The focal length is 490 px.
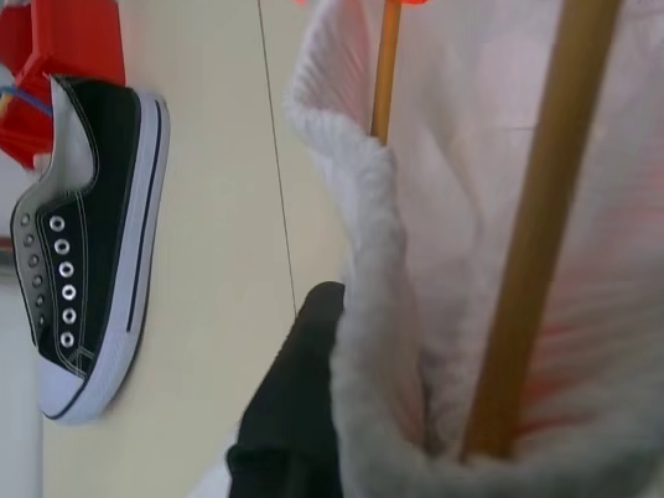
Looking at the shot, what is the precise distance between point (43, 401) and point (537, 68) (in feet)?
1.333

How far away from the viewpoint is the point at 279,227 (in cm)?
27.4

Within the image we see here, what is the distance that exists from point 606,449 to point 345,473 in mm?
47

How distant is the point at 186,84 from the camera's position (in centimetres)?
37.1

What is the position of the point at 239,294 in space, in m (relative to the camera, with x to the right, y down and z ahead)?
(-0.055, 0.027, 0.292)

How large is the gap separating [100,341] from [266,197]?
0.178 m

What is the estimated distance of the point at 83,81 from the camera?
35.6 cm

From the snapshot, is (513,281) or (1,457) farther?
(1,457)

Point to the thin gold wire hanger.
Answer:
(539, 229)

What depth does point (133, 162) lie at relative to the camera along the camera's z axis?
0.365 metres

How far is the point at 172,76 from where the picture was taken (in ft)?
1.273

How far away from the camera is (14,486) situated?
465 mm

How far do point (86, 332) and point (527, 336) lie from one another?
352 mm

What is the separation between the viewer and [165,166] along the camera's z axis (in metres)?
0.379

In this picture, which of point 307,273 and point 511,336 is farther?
point 307,273

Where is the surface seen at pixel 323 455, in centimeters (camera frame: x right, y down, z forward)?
(-0.1, 2.8, 6.6)

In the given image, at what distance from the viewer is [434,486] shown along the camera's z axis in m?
0.066

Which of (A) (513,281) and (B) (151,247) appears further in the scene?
(B) (151,247)
